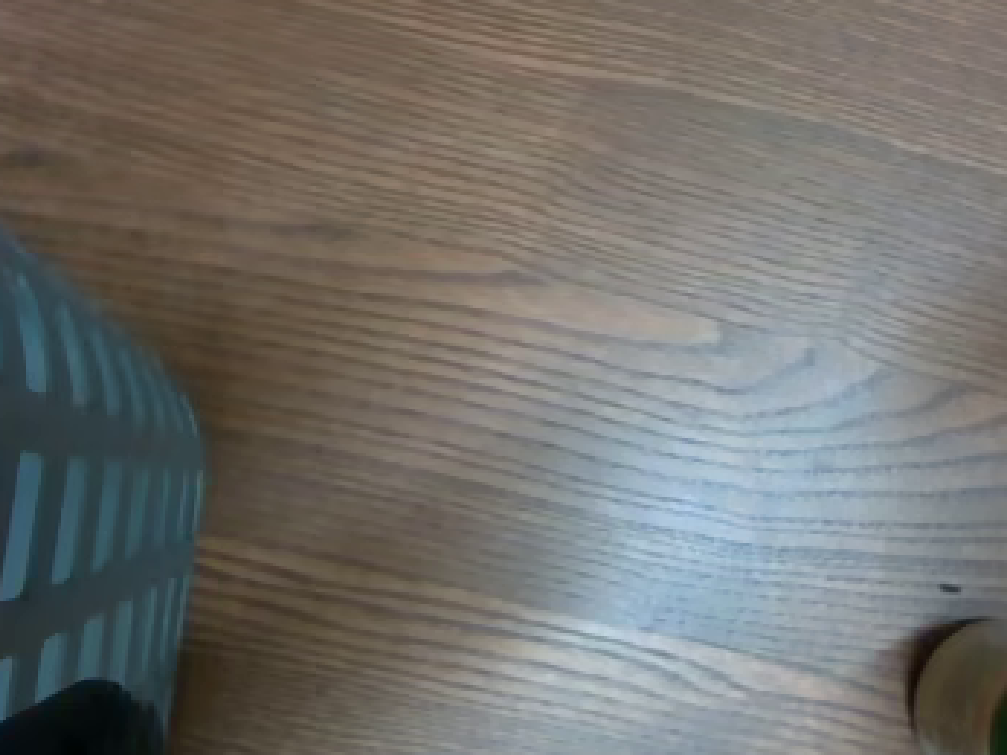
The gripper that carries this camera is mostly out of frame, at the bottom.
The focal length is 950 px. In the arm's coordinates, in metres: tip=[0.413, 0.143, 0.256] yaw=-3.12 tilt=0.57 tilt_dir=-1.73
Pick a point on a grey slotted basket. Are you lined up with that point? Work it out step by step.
Grey slotted basket: pixel (18, 579)
Where the gripper would land: (513, 564)
Offset right in the picture ≈ -0.097 m
Offset up in the picture ≈ 0.008 m
Picture right, in the arm's axes = (cos(yaw), sin(yaw)) = (cos(-3.12), sin(-3.12)) = (-1.000, -0.022)
Picture up, in the arm's axes = (-sin(yaw), cos(yaw)) = (0.022, -1.000)
Move = offset right × picture right + offset up × picture up = -0.097 × (-1.000, -0.022) + 0.008 × (0.022, -1.000) = (0.097, -0.006) m
Goal = tip + move = (0.413, 0.143) + (0.097, -0.006) = (0.510, 0.137) m
Distance to move = √(0.097² + (-0.006)²) = 0.097 m
Lined up (within 0.02 m)? 0.097 ≥ 0.02, so no
